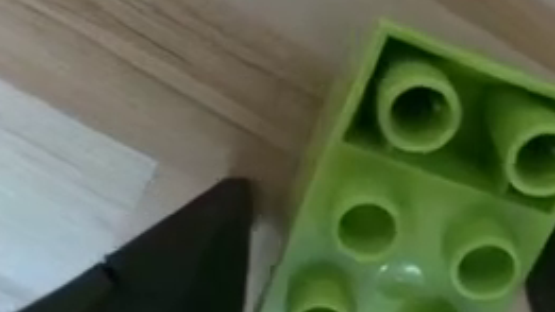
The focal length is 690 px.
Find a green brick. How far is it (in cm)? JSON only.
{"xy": [451, 151], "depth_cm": 8.9}
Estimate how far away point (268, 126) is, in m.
0.105
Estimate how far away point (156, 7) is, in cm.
9.8
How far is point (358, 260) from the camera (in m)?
0.085
